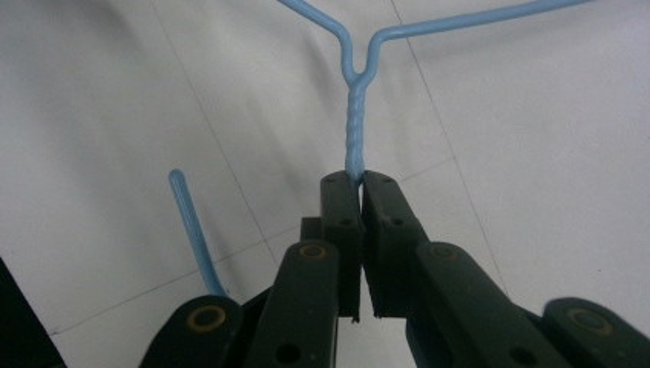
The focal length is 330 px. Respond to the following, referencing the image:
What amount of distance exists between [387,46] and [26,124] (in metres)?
0.155

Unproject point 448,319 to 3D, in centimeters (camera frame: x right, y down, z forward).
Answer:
(2.1, 2.3, 5.5)

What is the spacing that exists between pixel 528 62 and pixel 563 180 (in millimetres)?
56

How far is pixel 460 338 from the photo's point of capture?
0.051 metres

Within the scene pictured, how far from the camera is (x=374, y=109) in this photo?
0.144 meters

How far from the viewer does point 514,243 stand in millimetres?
154

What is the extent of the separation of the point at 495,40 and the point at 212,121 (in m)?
0.127

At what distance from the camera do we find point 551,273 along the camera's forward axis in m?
0.157

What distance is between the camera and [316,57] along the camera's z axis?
5.53 inches

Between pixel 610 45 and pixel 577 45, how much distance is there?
0.049 ft

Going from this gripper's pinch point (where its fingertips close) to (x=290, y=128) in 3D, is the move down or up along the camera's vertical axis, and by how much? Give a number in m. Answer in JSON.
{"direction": "up", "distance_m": 0.030}

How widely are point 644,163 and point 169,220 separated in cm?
21.6

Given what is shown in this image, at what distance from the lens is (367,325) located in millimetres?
156

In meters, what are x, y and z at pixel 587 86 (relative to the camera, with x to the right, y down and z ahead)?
(0.117, -0.043, 0.147)

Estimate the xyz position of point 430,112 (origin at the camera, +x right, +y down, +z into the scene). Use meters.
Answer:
(0.046, -0.031, 0.145)

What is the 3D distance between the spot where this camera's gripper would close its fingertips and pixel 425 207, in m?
0.053

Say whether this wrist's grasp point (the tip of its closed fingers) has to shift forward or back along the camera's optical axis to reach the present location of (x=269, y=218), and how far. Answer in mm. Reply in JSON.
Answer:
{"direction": "forward", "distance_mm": 36}

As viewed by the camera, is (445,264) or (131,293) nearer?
(445,264)

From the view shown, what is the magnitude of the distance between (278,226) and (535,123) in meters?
0.124

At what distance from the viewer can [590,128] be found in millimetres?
149

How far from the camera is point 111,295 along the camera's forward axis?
0.149 meters

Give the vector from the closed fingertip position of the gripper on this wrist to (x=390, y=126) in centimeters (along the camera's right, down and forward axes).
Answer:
(2.0, -3.1, 3.3)

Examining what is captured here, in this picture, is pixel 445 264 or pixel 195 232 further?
pixel 195 232

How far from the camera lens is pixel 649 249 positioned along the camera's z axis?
0.157 metres
